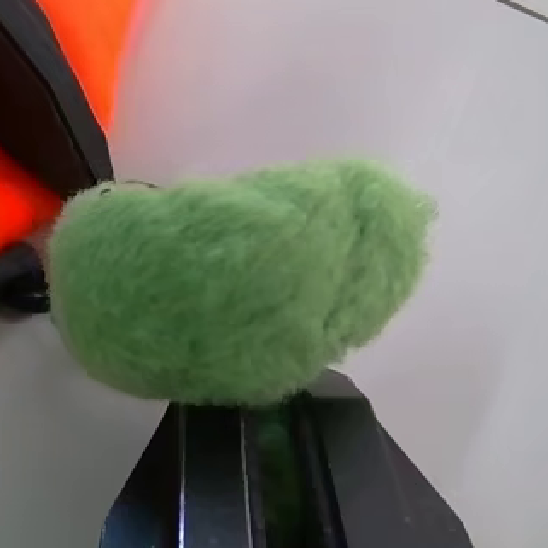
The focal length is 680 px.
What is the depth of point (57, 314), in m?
0.076
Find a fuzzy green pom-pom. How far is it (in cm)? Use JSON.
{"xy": [217, 292], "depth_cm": 6.6}
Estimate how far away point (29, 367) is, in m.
0.125
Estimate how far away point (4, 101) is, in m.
0.129
